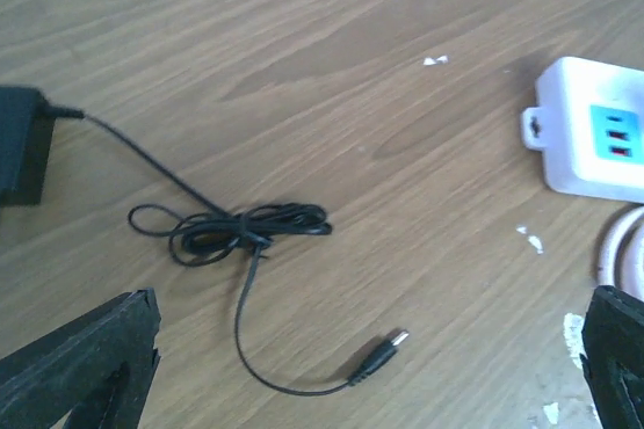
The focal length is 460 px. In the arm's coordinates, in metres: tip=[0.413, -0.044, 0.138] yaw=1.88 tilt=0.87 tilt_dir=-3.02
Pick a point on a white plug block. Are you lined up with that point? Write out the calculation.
White plug block: at (585, 124)
Going straight down, the gripper lands at: (311, 337)
Gap right in the image ≈ 0.146 m
Gap up in the image ≈ 0.110 m
Image right, in the arm's axes = (cos(yaw), sin(yaw)) = (cos(1.88), sin(1.88)) = (-0.304, 0.953)
Image up, in the arm's axes = (-sin(yaw), cos(yaw)) = (-0.953, -0.304)
Move = gap right × image right + gap up × image up = 0.146 × (-0.304, 0.953) + 0.110 × (-0.953, -0.304) = (-0.149, 0.106) m
Goal = tip + move = (0.413, -0.044) + (-0.149, 0.106) = (0.264, 0.062) m
Length of the move = √((-0.149)² + 0.106²) = 0.183 m
Lined up (within 0.02 m)? 0.183 ≥ 0.02, so no
